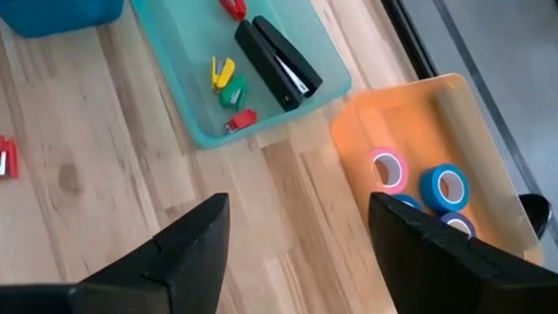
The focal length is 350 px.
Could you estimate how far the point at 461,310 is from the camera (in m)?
0.065

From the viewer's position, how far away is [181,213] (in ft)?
1.200

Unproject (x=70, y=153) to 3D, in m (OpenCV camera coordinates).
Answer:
(-0.208, -0.003, 0.342)

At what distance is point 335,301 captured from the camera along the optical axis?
1.315ft

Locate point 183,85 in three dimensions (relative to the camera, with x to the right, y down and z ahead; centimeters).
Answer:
(-11.0, -8.3, 40.0)

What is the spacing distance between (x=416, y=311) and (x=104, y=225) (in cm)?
32.8

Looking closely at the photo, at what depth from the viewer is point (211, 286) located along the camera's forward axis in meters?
0.085

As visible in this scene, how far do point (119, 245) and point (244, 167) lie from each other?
0.494 feet

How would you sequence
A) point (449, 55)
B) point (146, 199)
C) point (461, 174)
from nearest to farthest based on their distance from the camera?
point (146, 199) → point (461, 174) → point (449, 55)

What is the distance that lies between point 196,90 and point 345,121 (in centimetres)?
17.7

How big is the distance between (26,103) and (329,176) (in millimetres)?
336

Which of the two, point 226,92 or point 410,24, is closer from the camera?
point 226,92

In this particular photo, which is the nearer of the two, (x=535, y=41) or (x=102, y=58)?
(x=102, y=58)

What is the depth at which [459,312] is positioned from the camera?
0.066 meters

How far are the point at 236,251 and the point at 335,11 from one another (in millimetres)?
363

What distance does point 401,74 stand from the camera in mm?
522

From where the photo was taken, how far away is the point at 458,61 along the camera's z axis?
186.6 centimetres

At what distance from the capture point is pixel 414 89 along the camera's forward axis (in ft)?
1.493

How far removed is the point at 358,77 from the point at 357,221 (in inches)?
7.81

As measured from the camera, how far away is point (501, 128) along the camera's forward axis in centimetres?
184.3

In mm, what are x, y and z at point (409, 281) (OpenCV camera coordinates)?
(30, 29, 84)

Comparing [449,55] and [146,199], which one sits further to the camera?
[449,55]

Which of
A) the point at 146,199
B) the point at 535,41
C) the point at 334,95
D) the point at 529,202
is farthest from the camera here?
the point at 535,41
